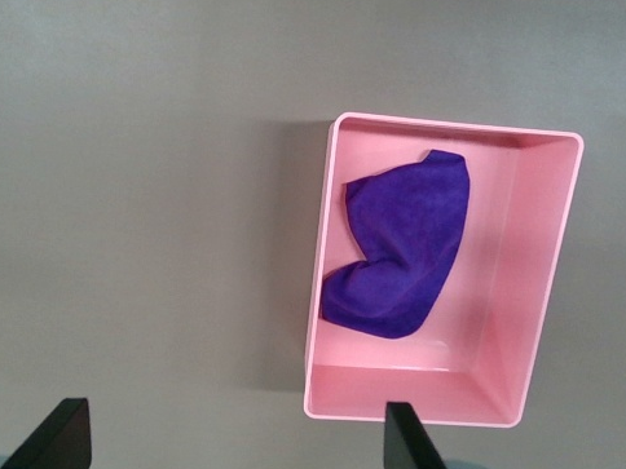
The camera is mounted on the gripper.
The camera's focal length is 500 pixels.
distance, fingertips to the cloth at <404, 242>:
41 centimetres.
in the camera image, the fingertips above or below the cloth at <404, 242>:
Below.
